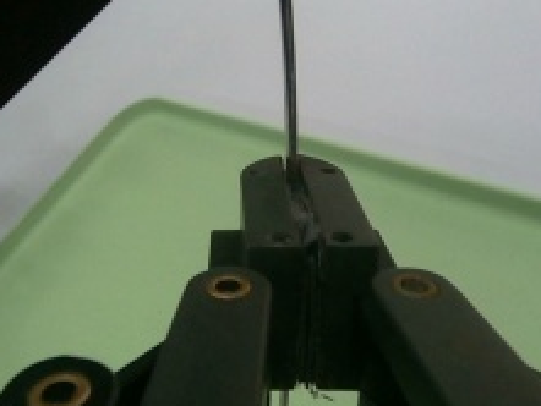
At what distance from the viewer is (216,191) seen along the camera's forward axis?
32.7 cm

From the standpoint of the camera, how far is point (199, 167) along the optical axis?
0.346 metres

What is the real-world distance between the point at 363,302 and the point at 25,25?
1291mm

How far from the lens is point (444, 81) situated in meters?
0.307

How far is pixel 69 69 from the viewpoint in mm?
514

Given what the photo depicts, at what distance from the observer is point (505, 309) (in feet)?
0.721

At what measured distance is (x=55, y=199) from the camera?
0.383 meters

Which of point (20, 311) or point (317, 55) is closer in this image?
point (20, 311)

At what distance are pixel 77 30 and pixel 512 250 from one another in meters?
1.253

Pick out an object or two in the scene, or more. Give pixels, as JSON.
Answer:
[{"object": "dark handle", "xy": [287, 35]}]

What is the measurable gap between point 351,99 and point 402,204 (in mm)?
92

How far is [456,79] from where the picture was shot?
0.999ft

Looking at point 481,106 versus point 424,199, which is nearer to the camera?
point 424,199

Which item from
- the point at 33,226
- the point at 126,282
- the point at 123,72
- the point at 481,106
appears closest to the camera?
the point at 481,106

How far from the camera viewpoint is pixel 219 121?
35.6 cm

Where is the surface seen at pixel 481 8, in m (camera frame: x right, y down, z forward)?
(0.131, -0.121, 0.330)

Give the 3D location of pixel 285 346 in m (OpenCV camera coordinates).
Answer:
(0.002, 0.022, 0.084)

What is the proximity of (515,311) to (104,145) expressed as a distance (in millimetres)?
302
